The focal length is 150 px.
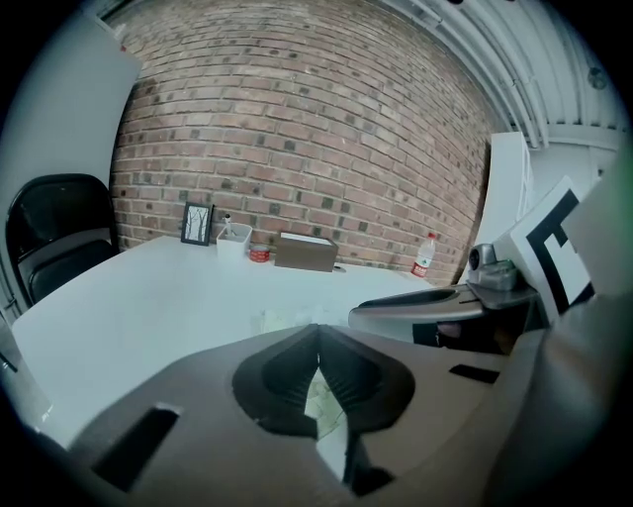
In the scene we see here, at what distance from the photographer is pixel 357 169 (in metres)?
0.535

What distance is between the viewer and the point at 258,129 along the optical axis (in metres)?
0.416

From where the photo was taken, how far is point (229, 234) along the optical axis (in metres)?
0.459

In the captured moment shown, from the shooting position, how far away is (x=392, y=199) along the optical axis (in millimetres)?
607

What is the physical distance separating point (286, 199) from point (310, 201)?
0.088 meters

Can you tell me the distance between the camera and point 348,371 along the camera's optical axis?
68 millimetres

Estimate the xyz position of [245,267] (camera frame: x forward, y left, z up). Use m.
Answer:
(0.410, 0.207, -0.046)

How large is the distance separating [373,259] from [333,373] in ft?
2.176

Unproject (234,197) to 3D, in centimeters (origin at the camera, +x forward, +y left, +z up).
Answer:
(48.0, 29.4, 19.6)

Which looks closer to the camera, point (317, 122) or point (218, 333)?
point (218, 333)

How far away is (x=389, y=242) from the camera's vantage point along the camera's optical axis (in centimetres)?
67.5

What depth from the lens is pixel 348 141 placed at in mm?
490

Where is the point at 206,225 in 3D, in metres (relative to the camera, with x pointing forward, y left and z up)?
(0.462, 0.398, 0.096)

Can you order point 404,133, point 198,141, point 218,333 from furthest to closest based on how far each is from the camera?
1. point 404,133
2. point 198,141
3. point 218,333

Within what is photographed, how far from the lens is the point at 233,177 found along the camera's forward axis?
1.499 feet

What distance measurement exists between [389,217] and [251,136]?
64.5cm

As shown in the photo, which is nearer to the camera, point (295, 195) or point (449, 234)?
point (295, 195)

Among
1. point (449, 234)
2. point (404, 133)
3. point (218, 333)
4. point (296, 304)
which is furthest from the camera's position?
point (449, 234)

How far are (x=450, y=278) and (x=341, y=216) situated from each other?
3.462 feet

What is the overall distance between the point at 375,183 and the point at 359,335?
0.629m

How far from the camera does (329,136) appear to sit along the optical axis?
0.472 metres

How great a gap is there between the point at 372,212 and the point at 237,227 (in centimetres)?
54.4
